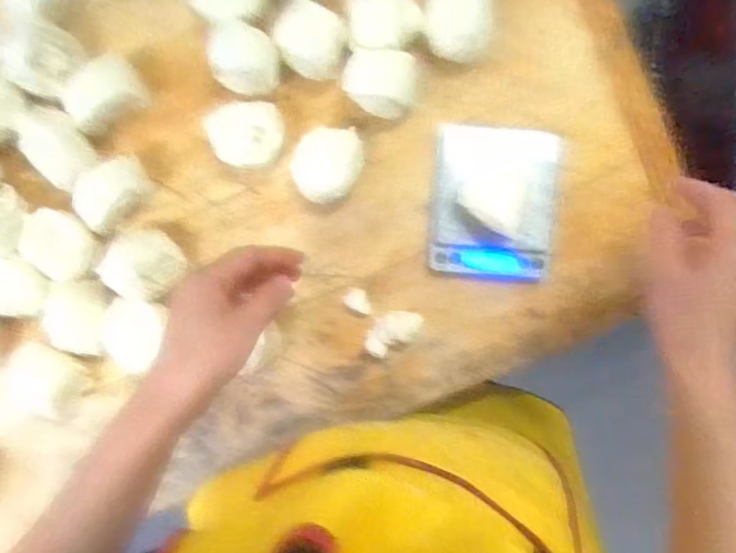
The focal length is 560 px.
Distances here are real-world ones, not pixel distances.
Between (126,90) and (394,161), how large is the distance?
0.240 m

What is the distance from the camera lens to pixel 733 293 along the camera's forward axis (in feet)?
1.163

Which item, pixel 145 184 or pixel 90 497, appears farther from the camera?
pixel 145 184

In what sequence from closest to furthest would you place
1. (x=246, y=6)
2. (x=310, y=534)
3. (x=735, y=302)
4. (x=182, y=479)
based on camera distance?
(x=310, y=534)
(x=735, y=302)
(x=246, y=6)
(x=182, y=479)

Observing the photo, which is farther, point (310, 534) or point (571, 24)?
point (571, 24)

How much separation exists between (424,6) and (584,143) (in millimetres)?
182

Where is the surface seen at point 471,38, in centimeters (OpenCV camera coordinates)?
(8.7, -19.9, 46.8)

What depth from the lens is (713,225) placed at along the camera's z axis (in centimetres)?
37.5

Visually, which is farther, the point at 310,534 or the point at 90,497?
the point at 90,497

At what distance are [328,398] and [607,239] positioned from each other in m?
0.290

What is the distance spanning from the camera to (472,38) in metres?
0.468

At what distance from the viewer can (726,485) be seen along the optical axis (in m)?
0.338

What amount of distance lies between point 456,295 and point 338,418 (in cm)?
16.1

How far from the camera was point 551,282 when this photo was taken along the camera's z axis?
0.502 metres

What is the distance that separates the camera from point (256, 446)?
0.534 meters

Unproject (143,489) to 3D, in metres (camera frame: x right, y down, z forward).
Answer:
(-0.132, 0.126, 0.330)

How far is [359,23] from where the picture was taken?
45.4cm

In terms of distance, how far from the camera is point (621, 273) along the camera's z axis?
0.492 m

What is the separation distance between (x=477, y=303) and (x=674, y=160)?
20.9 cm

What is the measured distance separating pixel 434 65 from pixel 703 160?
27.0 cm

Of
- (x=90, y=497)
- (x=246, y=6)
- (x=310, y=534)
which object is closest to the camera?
(x=310, y=534)

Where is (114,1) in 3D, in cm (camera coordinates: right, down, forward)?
(-21.9, -23.8, 48.3)

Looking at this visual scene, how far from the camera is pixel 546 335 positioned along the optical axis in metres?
0.511
